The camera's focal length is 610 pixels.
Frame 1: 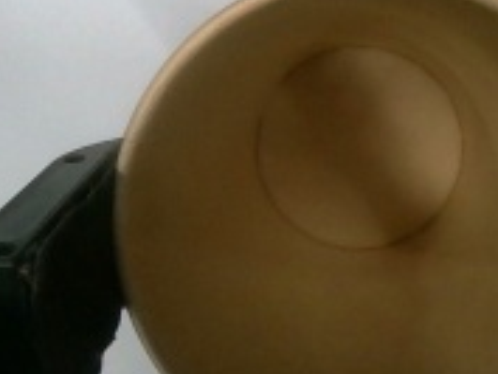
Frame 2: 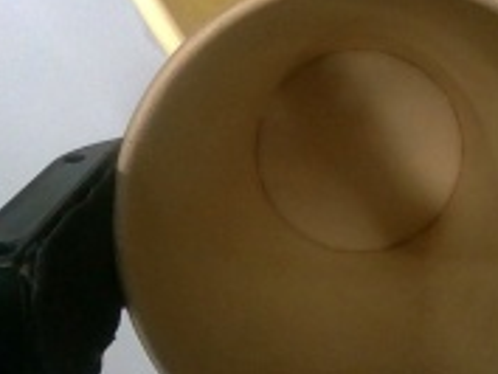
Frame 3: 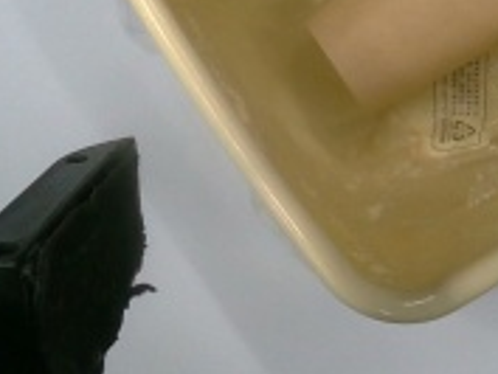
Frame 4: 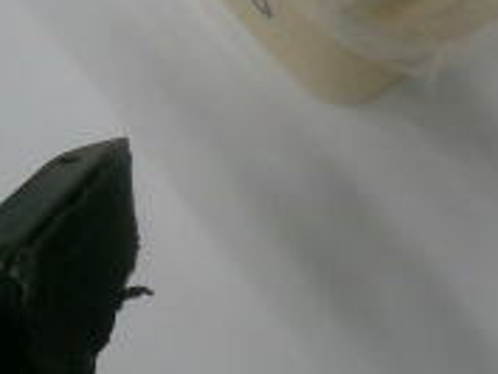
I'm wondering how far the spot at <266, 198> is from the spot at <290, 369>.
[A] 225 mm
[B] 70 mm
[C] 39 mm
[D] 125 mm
[B]
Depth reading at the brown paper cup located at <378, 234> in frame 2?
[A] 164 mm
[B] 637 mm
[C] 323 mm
[A]
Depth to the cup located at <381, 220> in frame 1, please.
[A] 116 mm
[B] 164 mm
[B]
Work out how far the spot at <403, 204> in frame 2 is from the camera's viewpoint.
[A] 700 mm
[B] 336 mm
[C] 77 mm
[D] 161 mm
[D]
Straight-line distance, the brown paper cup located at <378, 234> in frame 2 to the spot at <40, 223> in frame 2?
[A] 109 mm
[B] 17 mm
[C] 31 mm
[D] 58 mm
[A]
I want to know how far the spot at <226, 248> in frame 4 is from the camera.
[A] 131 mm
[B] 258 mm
[B]
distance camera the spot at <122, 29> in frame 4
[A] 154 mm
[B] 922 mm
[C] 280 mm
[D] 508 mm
[C]
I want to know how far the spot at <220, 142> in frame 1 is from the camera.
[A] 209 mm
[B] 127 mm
[B]
